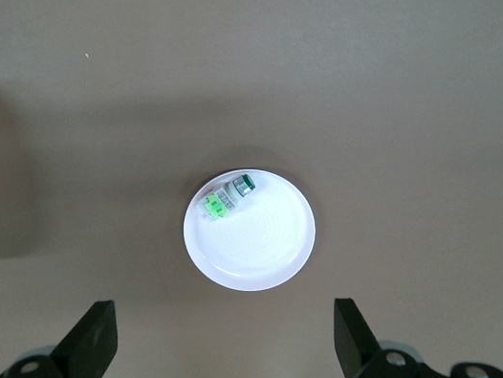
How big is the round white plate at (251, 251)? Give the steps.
Real span ≈ 18.5 cm
Edge pixels: (184, 230), (315, 230)
Span in the image = 315 - 184 = 131 px
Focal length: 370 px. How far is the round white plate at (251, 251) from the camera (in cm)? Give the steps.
Distance from the camera = focal length * real span / span in the image = 370 * 18.5 / 131 = 52.3 cm
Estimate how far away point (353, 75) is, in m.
0.478
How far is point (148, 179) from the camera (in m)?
0.518
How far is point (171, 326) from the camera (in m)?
0.581
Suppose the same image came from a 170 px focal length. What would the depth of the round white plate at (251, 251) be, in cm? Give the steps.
Distance from the camera = focal length * real span / span in the image = 170 * 18.5 / 131 = 24.0 cm
